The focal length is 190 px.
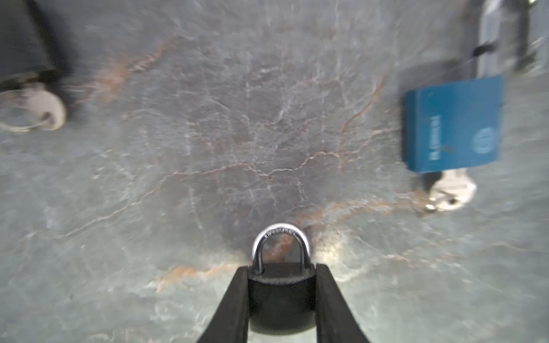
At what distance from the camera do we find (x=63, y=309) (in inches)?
4.50

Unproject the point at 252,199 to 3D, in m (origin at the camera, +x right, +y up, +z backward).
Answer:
(-0.014, -0.015, -0.102)

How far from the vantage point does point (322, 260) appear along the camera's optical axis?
0.108 m

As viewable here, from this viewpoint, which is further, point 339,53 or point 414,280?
point 414,280

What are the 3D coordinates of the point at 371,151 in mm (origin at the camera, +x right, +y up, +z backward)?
(47, 8, -97)

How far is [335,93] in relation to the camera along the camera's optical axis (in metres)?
0.092

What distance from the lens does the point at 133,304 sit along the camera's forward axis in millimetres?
114

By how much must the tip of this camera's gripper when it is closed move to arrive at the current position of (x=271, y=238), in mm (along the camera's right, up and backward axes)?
(-3, 16, -11)

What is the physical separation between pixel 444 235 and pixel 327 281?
0.076 m

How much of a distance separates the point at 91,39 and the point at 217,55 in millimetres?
57

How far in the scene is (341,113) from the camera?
0.094 metres

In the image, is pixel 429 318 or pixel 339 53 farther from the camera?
pixel 429 318

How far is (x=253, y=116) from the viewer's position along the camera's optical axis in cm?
9.4

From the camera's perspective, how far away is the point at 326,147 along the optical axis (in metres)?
0.097

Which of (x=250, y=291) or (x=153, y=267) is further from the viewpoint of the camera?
(x=153, y=267)

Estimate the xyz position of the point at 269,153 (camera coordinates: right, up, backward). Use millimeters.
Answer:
(-4, 7, -97)

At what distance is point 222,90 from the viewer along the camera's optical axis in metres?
0.092

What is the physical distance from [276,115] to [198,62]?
0.042 m

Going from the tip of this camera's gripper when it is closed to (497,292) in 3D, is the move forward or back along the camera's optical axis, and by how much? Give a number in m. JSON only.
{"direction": "forward", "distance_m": 0.019}

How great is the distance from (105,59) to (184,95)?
0.125 feet

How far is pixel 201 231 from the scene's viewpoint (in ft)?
0.344

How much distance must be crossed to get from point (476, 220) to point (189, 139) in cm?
15.7

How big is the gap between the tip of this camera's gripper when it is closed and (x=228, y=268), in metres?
0.031

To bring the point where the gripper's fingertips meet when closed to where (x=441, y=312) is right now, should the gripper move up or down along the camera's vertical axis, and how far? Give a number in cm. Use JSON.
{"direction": "down", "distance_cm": 3.0}

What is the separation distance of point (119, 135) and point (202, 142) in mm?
41
